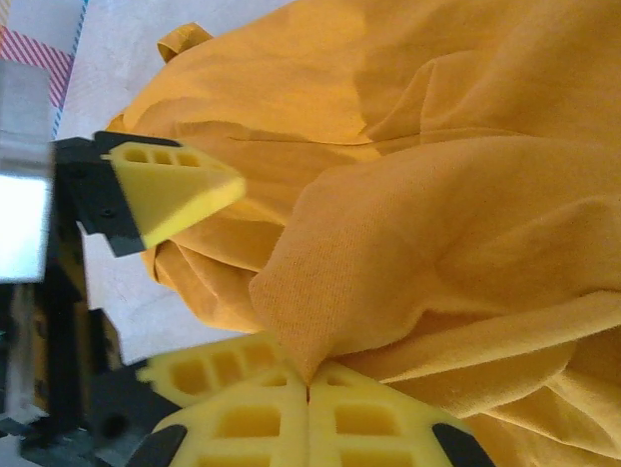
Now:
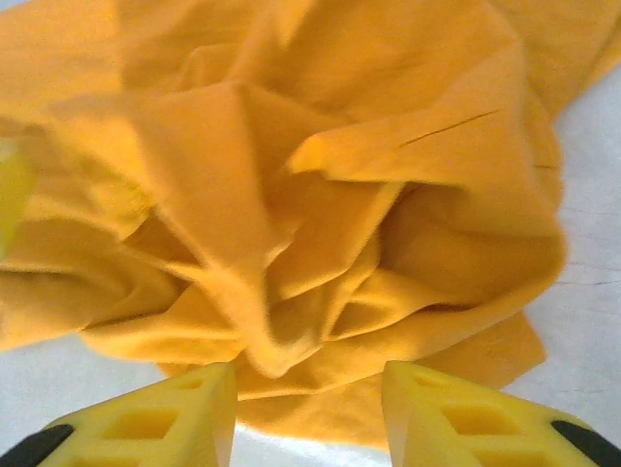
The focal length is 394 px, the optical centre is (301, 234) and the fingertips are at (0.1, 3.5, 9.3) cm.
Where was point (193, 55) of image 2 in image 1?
[424, 68]
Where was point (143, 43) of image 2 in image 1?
[374, 52]
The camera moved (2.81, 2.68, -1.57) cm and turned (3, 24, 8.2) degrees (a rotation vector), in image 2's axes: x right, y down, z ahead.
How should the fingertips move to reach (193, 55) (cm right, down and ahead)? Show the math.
Match in image 1: (424, 68)
Lens distortion: too large to triangulate
Estimated depth ≈ 21.7 cm
Right of the camera = (x − centre x) × depth / focal length = (193 − 301) × 21.7 / 394 = -5.9 cm
Down from the camera = (y − centre y) × depth / focal length = (55 − 234) × 21.7 / 394 = -9.9 cm
Offset = (right, down, depth) − fingertips = (-5.9, -9.9, 21.7) − (0.1, 3.5, 9.3) = (-6.0, -13.4, 12.4) cm
Would closing now pinch that exact spot? no
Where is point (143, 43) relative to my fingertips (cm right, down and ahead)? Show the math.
Match in image 1: (374, 52)
Lens distortion: small, but the parallax is too slight for a reliable depth
Estimated depth ≈ 23.3 cm
Right of the camera ≈ -9.5 cm
Down from the camera ≈ -11.4 cm
Offset = (right, down, depth) − fingertips = (-9.5, -11.4, 23.3) − (0.1, 3.5, 9.3) = (-9.6, -14.9, 14.0) cm
Would closing now pinch that exact spot? no
